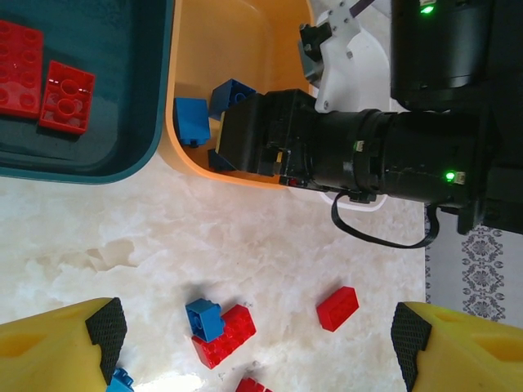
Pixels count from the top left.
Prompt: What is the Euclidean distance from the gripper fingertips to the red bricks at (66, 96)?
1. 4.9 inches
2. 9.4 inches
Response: 2.

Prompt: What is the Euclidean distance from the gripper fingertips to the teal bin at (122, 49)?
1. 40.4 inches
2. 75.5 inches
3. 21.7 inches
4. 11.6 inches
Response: 4.

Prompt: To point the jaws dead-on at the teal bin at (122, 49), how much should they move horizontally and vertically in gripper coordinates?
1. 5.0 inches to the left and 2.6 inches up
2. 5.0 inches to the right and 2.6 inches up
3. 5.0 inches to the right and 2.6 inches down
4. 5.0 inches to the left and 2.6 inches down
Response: 1.

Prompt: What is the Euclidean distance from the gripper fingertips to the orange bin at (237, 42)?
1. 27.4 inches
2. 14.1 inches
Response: 2.

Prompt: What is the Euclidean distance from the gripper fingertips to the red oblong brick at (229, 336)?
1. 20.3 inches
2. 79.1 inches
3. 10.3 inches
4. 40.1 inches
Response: 3.

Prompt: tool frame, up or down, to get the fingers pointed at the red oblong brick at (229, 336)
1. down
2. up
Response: 1.

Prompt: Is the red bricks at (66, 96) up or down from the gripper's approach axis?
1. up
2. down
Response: 1.

